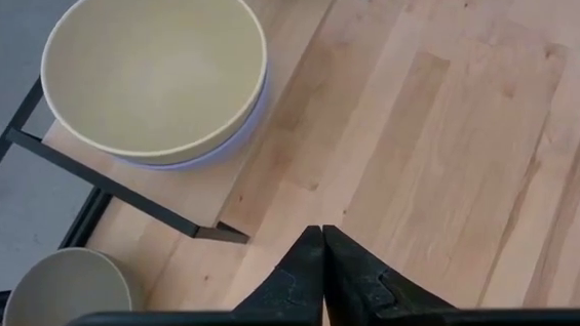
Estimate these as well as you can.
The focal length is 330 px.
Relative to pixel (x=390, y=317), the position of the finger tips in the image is higher.
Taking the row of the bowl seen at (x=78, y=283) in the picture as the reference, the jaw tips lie above it.
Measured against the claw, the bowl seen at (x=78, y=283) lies left.
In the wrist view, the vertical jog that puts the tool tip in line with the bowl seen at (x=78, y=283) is 20 centimeters down.
